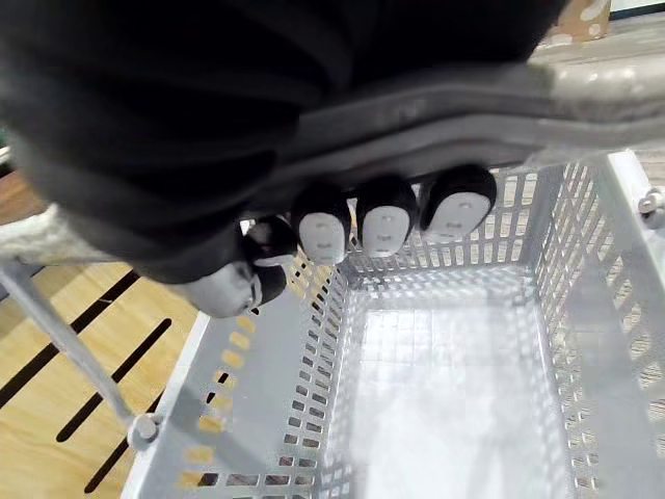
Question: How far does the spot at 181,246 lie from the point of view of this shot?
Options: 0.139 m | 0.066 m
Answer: 0.066 m

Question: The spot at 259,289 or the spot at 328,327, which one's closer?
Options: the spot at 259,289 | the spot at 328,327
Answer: the spot at 259,289

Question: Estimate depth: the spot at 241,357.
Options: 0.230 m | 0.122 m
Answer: 0.230 m

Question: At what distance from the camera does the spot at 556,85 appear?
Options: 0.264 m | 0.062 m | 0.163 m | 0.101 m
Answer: 0.062 m

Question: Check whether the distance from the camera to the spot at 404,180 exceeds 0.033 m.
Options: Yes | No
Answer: Yes

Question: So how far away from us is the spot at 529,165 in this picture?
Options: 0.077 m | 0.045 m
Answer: 0.077 m

